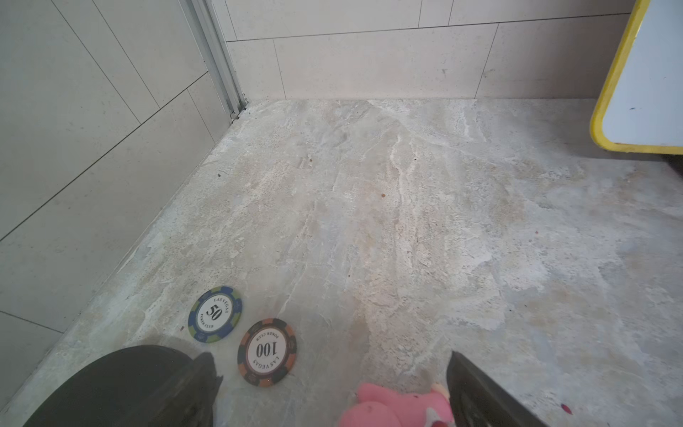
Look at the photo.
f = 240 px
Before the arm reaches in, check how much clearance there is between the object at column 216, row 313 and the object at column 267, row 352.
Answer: Around 14 mm.
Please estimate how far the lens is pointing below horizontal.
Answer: Around 48 degrees.
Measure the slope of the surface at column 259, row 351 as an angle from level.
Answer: Around 1 degree.
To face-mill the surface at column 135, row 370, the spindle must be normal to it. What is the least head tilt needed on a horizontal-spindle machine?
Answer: Around 79 degrees.
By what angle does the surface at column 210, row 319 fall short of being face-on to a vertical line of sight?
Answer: Around 1 degree.
